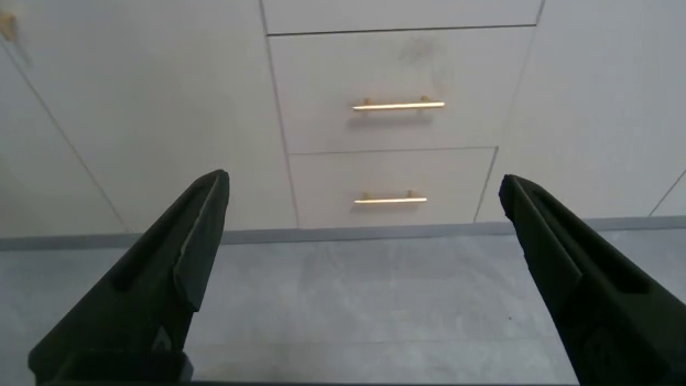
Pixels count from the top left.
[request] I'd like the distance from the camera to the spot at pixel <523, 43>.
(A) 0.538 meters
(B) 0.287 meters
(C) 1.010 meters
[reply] A
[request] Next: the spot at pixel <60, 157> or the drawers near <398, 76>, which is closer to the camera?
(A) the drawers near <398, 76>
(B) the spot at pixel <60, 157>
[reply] A
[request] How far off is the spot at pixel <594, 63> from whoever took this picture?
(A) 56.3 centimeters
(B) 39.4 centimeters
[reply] A
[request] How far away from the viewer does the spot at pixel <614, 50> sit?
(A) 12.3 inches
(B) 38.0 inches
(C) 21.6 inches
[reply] C
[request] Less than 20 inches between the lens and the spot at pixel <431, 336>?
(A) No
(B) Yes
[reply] A
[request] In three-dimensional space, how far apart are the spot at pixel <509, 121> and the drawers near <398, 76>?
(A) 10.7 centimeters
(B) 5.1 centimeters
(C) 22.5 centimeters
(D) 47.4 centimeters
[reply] C
